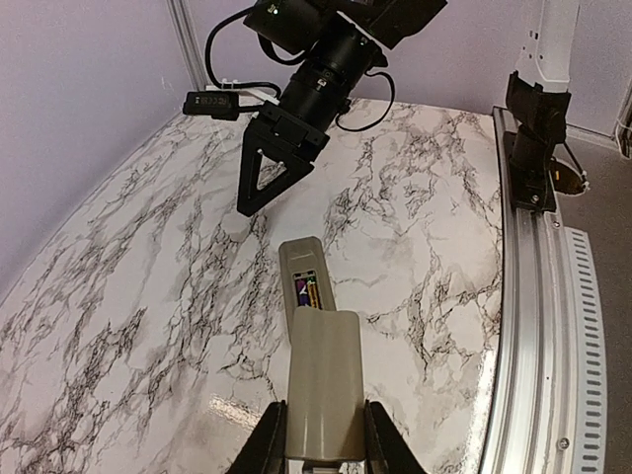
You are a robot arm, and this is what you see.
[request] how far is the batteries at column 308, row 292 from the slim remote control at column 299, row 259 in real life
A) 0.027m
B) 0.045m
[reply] B) 0.045m
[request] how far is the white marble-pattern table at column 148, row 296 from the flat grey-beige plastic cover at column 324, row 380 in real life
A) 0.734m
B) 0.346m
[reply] B) 0.346m
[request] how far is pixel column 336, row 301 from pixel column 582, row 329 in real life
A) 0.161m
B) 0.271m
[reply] B) 0.271m
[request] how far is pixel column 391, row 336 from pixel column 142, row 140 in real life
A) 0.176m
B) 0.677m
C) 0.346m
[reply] B) 0.677m
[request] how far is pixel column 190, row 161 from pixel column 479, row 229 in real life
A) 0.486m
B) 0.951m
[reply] A) 0.486m
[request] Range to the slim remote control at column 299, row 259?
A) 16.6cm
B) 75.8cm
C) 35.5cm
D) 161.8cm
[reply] C) 35.5cm
